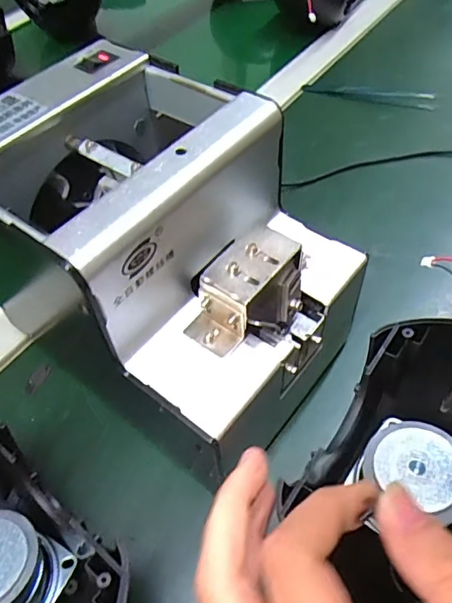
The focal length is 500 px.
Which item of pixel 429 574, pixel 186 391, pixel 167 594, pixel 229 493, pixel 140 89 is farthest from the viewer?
pixel 140 89

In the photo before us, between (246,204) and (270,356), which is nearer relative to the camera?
(270,356)

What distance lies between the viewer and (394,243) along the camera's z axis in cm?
36.6

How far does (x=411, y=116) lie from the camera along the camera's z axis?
462 mm

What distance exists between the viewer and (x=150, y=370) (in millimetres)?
217

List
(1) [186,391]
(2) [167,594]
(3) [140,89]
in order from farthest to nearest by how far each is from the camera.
(3) [140,89] → (2) [167,594] → (1) [186,391]

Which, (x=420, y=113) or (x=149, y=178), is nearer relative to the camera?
(x=149, y=178)

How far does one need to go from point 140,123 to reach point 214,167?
0.307 ft

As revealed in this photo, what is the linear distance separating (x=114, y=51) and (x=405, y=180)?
0.26 meters

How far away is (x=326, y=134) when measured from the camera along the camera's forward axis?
0.45m

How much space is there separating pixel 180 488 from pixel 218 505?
0.09 meters

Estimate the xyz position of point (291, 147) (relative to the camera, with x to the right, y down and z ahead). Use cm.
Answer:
(5.7, -13.6, 43.4)

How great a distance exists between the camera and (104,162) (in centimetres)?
22.5

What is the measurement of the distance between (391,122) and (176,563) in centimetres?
40.6

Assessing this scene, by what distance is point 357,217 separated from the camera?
38.3 cm

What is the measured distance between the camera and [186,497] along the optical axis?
256 millimetres

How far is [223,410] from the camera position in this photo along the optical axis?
0.21 metres

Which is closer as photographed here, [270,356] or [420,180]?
[270,356]

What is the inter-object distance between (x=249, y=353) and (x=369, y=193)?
0.23 m

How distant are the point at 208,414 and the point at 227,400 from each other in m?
0.01

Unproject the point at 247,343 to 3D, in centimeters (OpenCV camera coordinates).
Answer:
(1.0, 1.9, 22.4)

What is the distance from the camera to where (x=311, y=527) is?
15.3cm

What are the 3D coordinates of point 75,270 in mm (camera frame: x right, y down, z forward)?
(-52, -11, 171)
